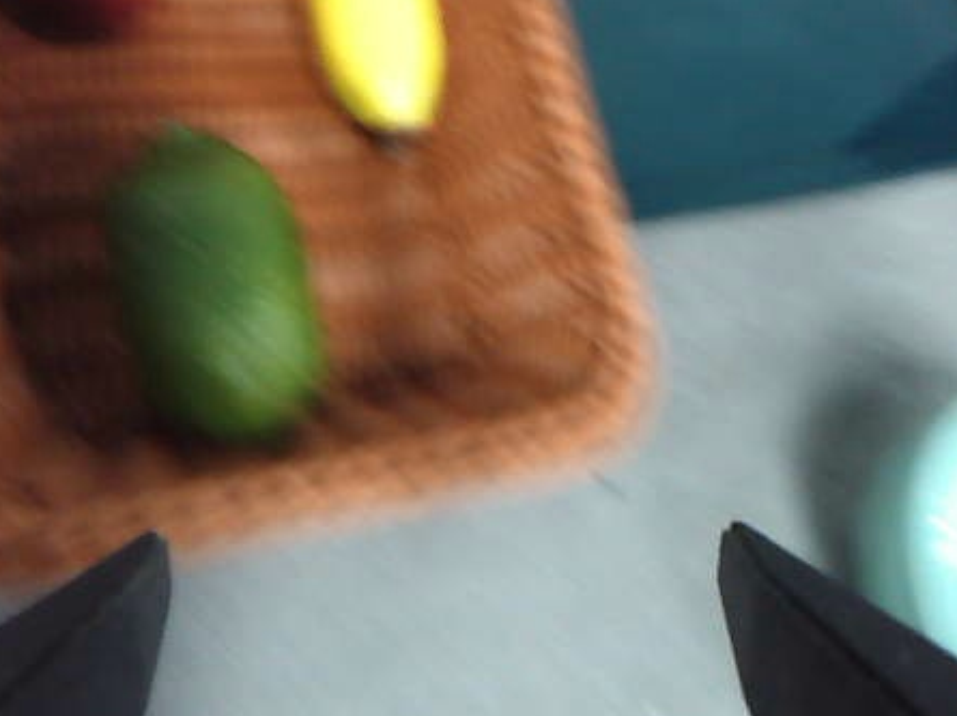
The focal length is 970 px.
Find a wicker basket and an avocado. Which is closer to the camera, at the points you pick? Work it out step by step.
Wicker basket: pixel (583, 345), depth ≈ 27.9 cm
Avocado: pixel (213, 284), depth ≈ 23.8 cm
Compare the depths: 23.8 < 27.9
Closer: avocado
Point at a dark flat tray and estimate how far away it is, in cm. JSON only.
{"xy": [755, 9], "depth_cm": 39.8}
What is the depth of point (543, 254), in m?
0.291
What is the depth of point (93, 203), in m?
0.289
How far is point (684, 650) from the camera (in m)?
0.316
